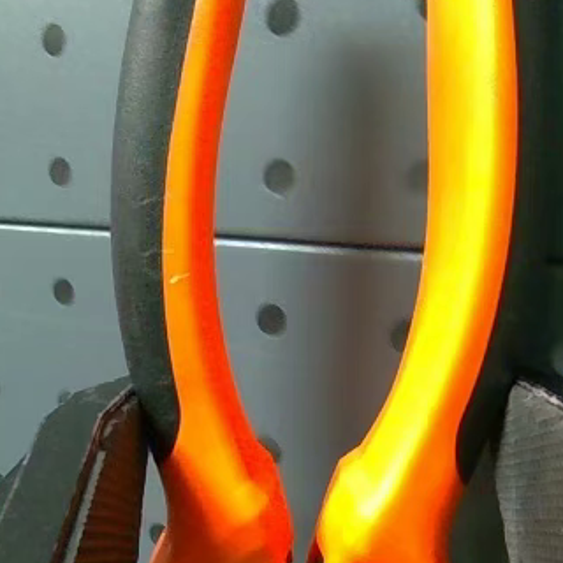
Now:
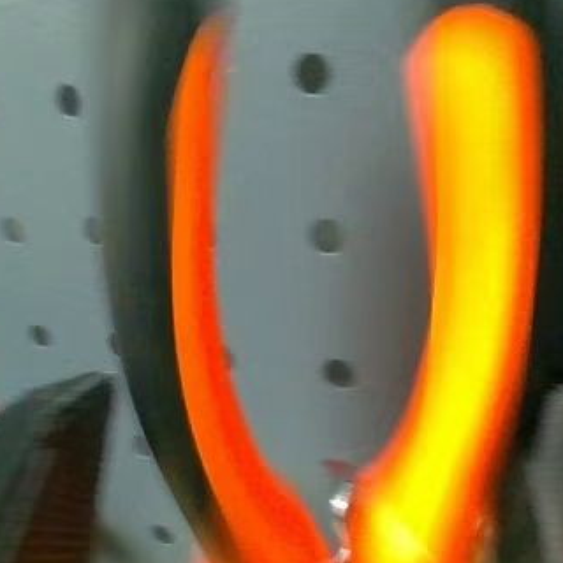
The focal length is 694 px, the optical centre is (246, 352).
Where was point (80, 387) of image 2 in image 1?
on the gripper
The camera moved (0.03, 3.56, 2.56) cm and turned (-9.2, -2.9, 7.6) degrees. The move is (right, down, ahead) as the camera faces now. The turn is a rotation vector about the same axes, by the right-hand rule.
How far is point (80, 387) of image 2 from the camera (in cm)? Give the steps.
In image 1: it moves with the camera, so can't triangulate
Depth by eye ≈ 8.4 cm
